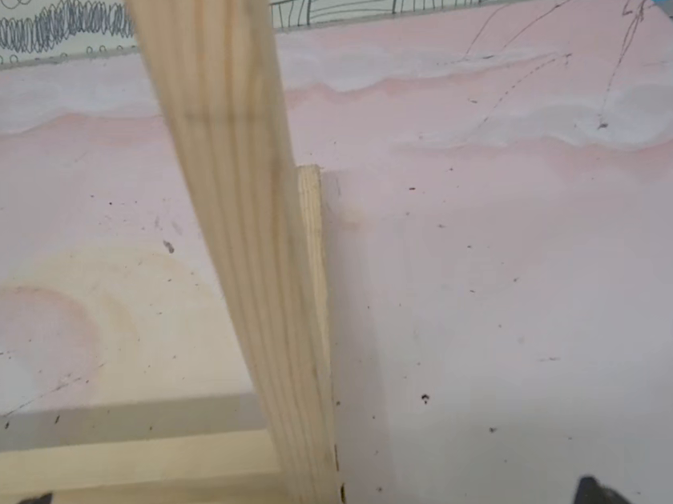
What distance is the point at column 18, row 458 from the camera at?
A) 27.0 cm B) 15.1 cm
B
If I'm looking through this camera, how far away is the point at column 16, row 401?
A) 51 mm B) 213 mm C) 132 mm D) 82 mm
B
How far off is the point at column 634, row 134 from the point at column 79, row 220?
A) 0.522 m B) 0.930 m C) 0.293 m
C
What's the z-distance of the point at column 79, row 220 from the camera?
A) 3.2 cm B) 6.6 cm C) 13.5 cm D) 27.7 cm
D
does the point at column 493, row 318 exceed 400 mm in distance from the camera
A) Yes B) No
B
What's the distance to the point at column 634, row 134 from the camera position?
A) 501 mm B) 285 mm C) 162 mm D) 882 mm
B
